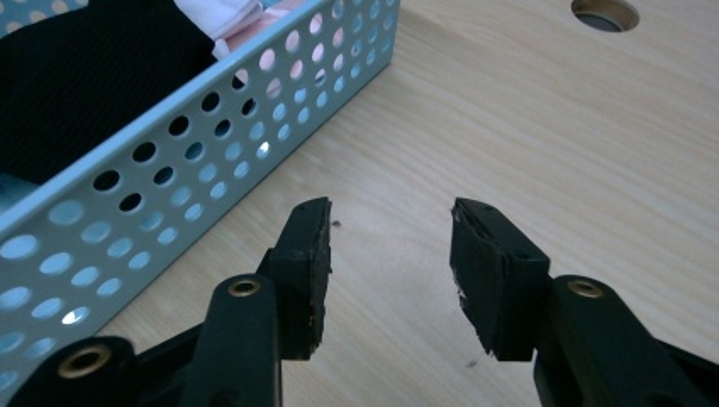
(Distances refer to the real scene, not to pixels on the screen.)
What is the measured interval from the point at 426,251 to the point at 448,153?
6.4 cm

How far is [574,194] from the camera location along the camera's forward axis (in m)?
0.202

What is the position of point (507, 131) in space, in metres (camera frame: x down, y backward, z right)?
(-0.044, -0.223, 0.091)

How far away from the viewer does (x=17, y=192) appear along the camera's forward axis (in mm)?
199

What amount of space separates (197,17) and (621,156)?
0.271 meters

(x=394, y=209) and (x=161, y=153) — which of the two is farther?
(x=394, y=209)

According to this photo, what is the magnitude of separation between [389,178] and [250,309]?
0.149 metres

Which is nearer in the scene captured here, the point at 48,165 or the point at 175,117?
the point at 175,117

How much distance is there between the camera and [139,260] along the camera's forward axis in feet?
0.515

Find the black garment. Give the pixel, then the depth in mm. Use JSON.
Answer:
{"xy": [77, 77], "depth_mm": 193}

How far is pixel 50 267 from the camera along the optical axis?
12.1 centimetres

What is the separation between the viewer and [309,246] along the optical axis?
0.256 feet

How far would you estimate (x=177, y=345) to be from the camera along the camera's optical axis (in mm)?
65

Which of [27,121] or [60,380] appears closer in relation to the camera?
[60,380]

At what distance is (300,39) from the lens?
0.159 metres

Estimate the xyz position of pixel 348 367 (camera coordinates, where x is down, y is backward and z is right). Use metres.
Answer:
(0.071, -0.160, -0.004)

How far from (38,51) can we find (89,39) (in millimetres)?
29

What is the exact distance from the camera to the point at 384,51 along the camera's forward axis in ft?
0.754
